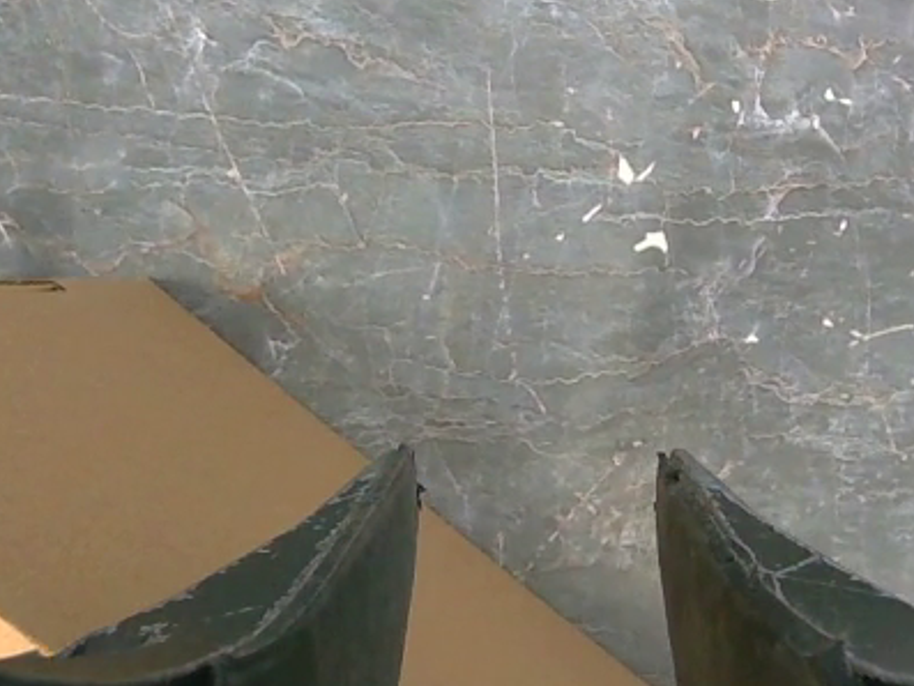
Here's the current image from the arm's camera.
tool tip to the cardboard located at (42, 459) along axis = 2 cm
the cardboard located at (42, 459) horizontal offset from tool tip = 10 cm left
